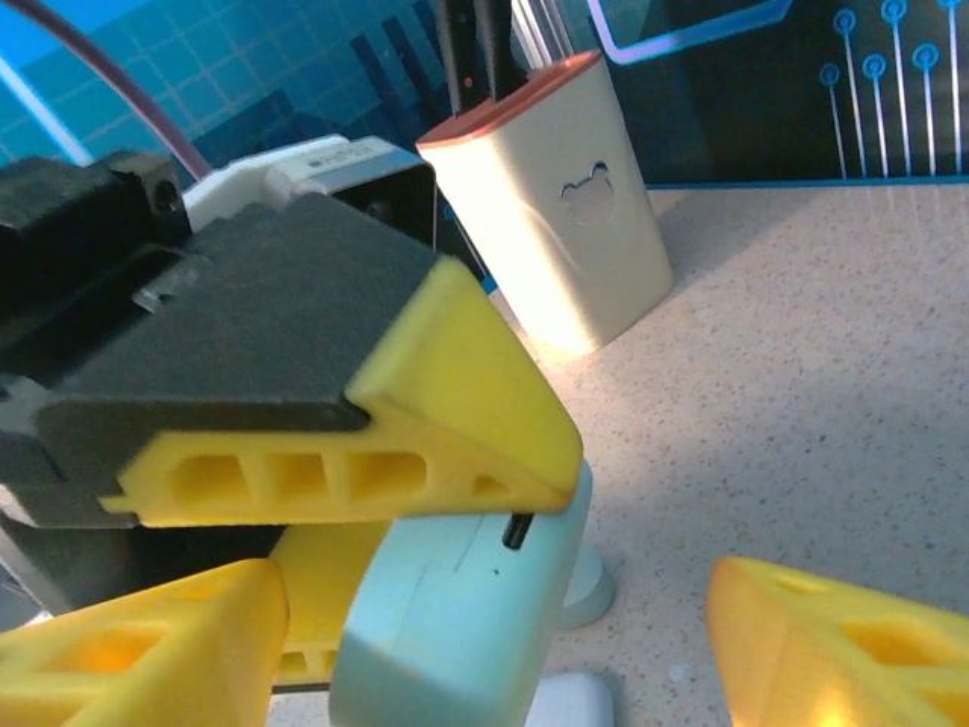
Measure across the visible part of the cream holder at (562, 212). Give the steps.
Real span: about 15.1 cm
Edge pixels: (480, 257), (640, 171)
Span in pixels = sqrt((640 - 480)^2 + (257 - 171)^2) = 182 px
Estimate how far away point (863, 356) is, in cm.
35.9
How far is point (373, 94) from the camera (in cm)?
64.6
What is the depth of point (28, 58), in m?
0.498
